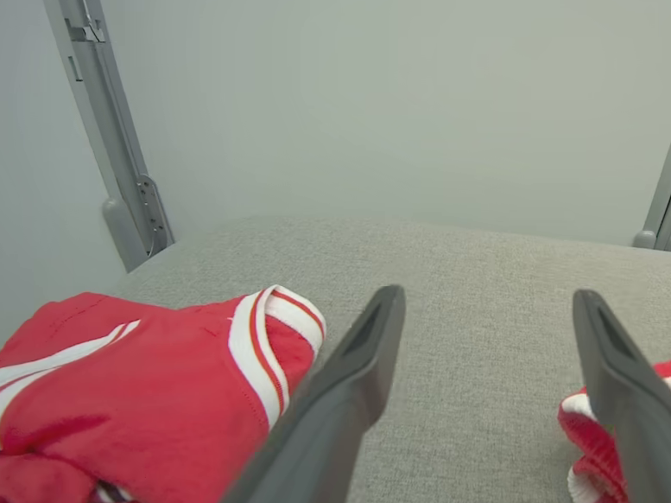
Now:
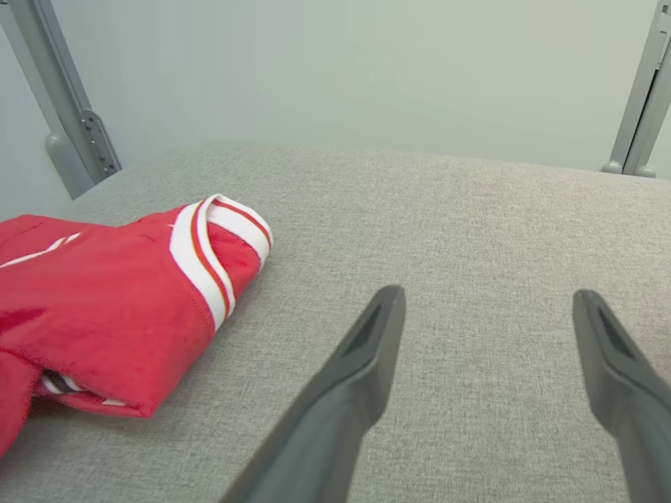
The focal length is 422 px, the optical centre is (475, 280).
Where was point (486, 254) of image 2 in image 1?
[536, 345]
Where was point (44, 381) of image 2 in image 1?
[98, 491]
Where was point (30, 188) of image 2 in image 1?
[84, 250]
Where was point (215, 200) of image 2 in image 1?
[274, 290]
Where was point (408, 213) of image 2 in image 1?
[455, 297]
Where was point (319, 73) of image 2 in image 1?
[362, 146]
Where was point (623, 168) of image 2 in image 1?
[657, 237]
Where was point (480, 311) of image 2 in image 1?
[535, 412]
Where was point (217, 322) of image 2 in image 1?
[271, 424]
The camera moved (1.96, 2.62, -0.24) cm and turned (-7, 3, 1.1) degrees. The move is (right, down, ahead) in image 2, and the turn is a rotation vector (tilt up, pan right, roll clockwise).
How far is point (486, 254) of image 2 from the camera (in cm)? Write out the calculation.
In image 1: (536, 345)
Lens distortion: small
Without the rotation = (536, 345) rotated by (7, -3, -1.1) degrees = (514, 292)
Disparity in y = 292 - 254 = 38 px
Pixels from centre = 292 - 280 = 12 px
Depth = (focal length · move down - pixels from centre · move ahead) / disparity = (422 · 2.62 - 12 · (-0.24)) / 38 = (1105.64 - (-2.88)) / 38 = 1108.52 / 38 = 29.2 cm
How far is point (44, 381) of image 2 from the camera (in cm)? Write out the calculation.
In image 1: (98, 491)
Lens distortion: too large to triangulate
Depth by eye ≈ 16.4 cm
